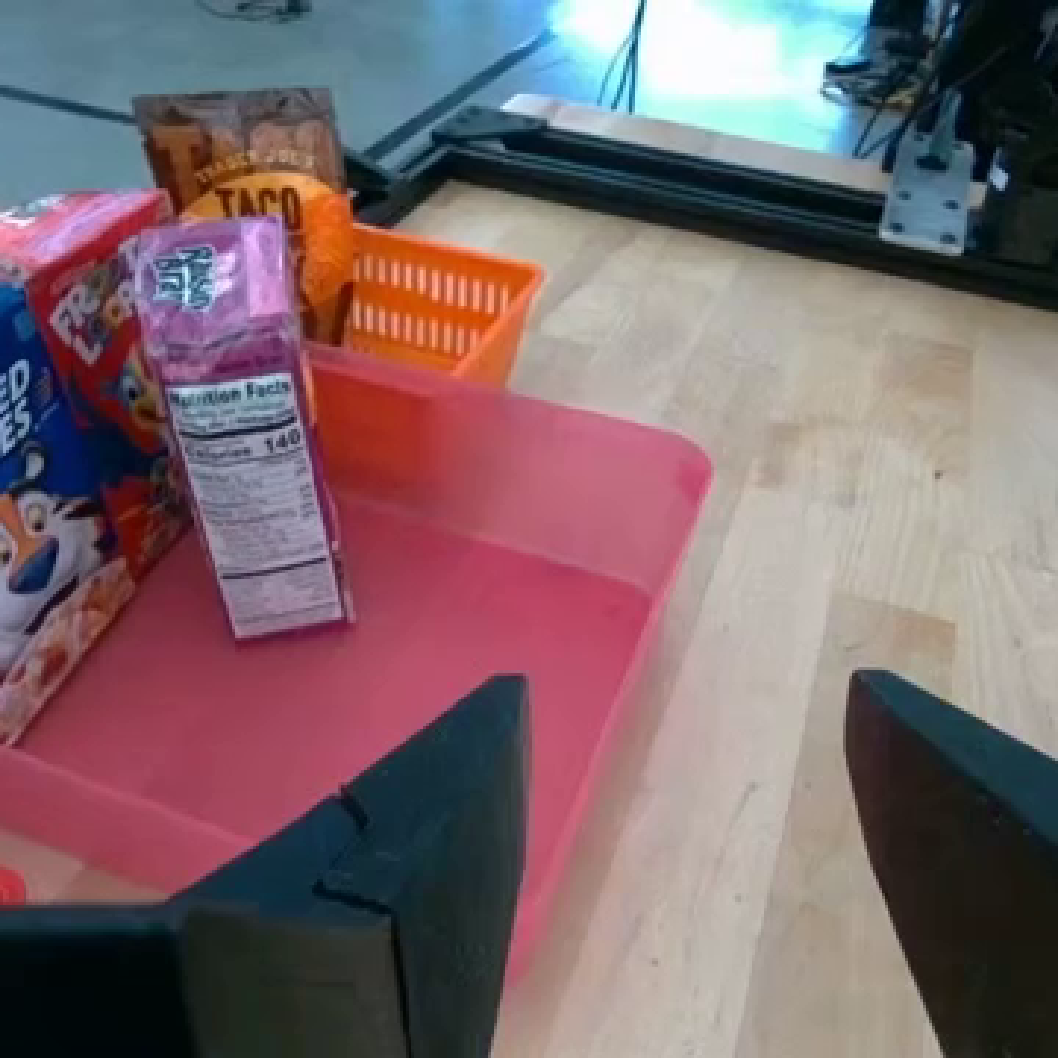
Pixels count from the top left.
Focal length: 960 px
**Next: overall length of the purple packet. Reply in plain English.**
The true length of the purple packet, not its pixel size, is 12.8 cm.

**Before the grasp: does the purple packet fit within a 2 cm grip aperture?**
no

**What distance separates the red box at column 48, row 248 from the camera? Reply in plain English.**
Measured from the camera, the red box at column 48, row 248 is 27.4 cm away.

